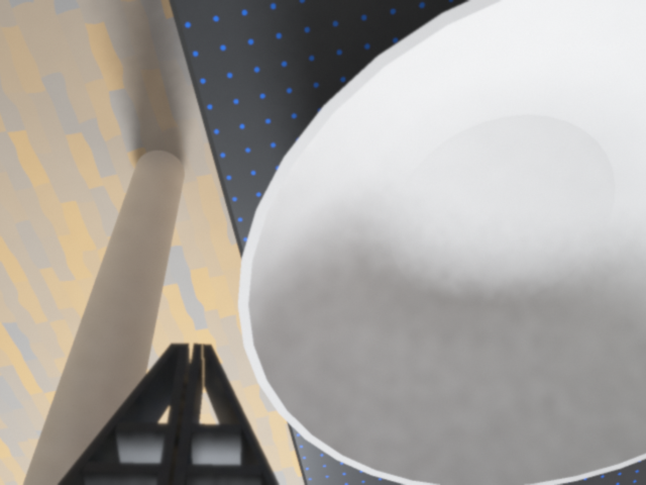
Robot, how far are your fingertips from the bowl located at (492, 249)? Tell me briefly.
About 15.2 centimetres from the bowl located at (492, 249).
find the forward offset of pixel (349, 211) from the fingertips along the gripper's axis
Tell me briefly.
9.9 centimetres along the approach axis.
How far ahead along the tool axis is pixel (285, 166) from the TCP? Tell me briefly.
Roughly 5.9 centimetres.
What's the distance from the claw tips to pixel (311, 103)? Tell me briefly.
Estimated at 11.2 centimetres.
Side offset from my fingertips to pixel (349, 211)? Tell me briefly.
4.2 centimetres to the right, roughly.
Estimate the left/right move needed to align the gripper with pixel (285, 166). Answer in a sentence.
It comes to 1.8 centimetres to the right.
